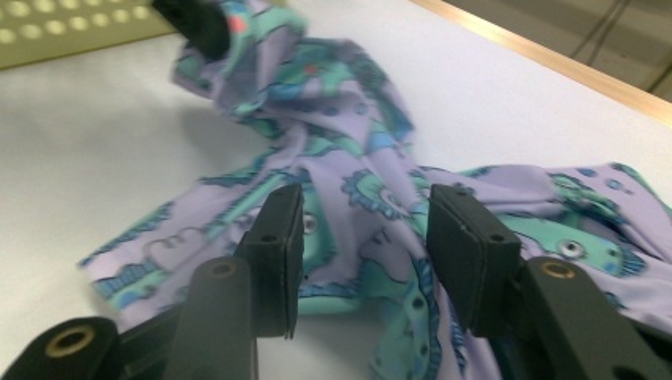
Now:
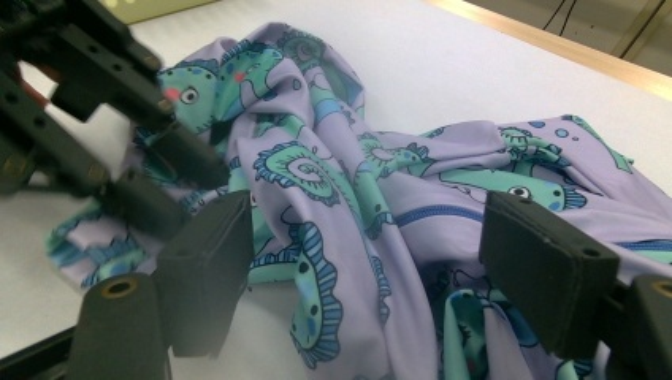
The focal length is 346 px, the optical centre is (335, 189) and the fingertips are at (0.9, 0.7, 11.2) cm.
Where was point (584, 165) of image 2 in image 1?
[640, 223]
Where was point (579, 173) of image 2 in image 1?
[635, 232]
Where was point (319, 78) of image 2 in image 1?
[372, 110]
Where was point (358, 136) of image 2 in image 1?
[408, 173]
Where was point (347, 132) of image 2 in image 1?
[399, 168]
